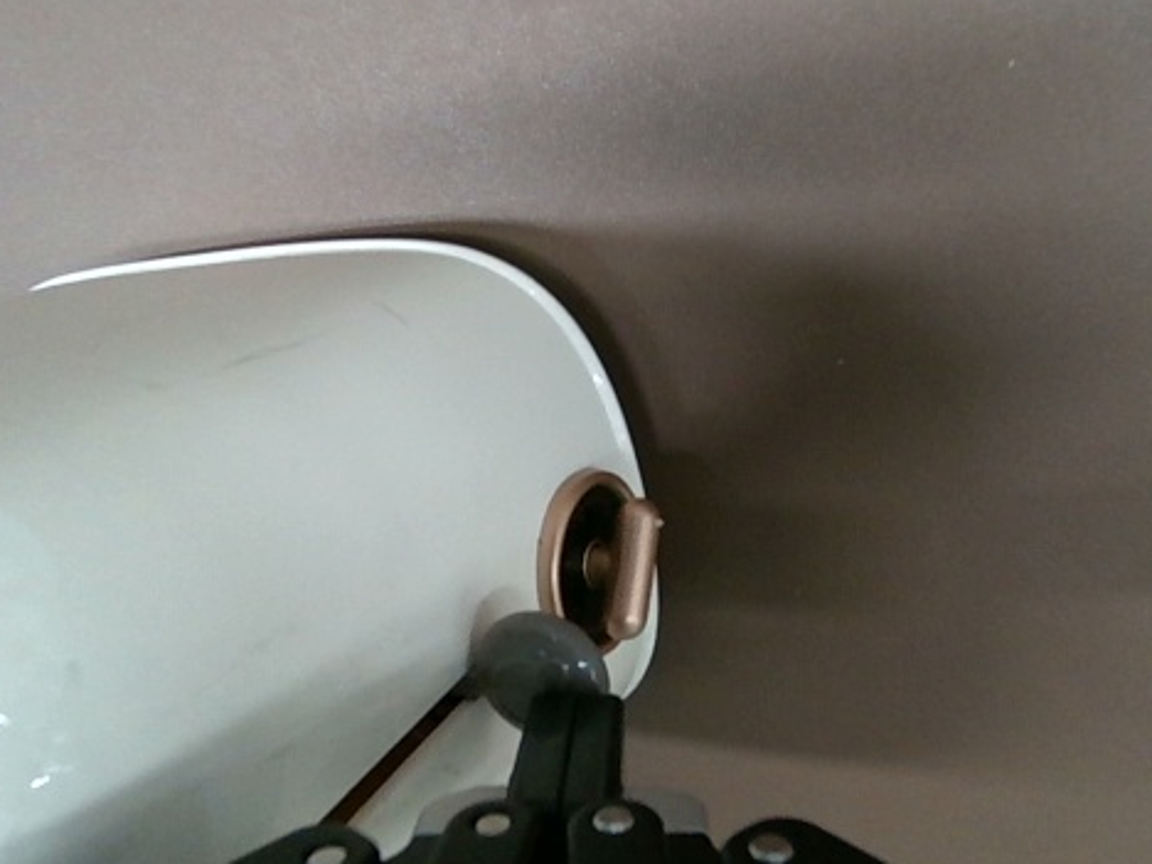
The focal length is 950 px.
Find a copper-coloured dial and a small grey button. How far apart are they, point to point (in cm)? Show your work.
Copper-coloured dial: pixel (606, 560), depth ~ 19.3 cm
Small grey button: pixel (540, 658), depth ~ 15.5 cm
Gap across the image ~ 1.4 cm
Depth gap = 19.3 - 15.5 = 3.8 cm
Total distance = sqrt(gap across the image**2 + depth gap**2) = sqrt(1.4**2 + 3.8**2) = 4.0 cm
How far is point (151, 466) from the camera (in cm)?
13.2
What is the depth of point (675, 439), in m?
0.233
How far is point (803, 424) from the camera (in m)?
0.217
